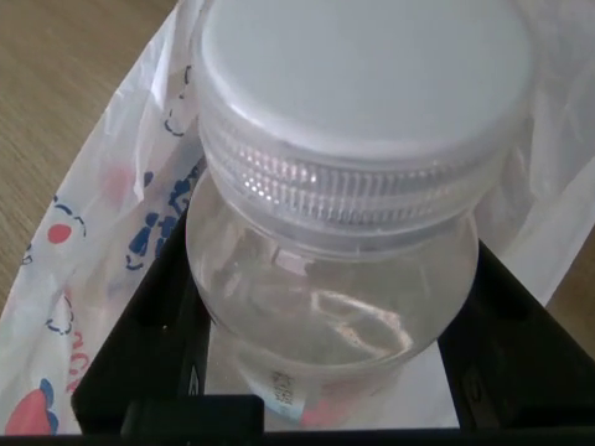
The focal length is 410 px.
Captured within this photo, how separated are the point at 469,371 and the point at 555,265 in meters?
0.083

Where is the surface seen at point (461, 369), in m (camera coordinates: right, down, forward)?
(0.035, 0.031, 0.087)

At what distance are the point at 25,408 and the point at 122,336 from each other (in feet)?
0.484

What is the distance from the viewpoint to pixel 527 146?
208 mm

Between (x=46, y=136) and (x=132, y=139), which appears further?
(x=46, y=136)

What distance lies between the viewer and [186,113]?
0.237 metres

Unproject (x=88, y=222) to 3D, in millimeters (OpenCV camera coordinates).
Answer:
(-107, 0, 201)

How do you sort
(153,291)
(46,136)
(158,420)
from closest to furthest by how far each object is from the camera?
(158,420), (153,291), (46,136)

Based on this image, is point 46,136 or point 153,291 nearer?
point 153,291

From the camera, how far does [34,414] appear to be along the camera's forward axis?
0.173 m

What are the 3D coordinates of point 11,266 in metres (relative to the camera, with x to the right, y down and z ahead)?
(-0.195, 0.030, 0.264)

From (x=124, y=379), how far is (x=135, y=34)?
1.193 feet

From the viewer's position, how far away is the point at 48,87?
0.329 m

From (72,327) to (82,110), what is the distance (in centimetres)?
19.3

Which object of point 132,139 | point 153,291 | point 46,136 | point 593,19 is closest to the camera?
point 153,291

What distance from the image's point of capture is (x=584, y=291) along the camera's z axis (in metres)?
0.245

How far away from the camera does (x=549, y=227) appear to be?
14.8 cm

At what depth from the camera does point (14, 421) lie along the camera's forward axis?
167 millimetres

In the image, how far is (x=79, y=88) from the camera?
0.327m

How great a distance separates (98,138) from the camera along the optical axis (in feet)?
0.736

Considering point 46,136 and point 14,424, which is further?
point 46,136

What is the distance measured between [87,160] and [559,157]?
0.762 ft

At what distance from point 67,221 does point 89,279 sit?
0.114ft
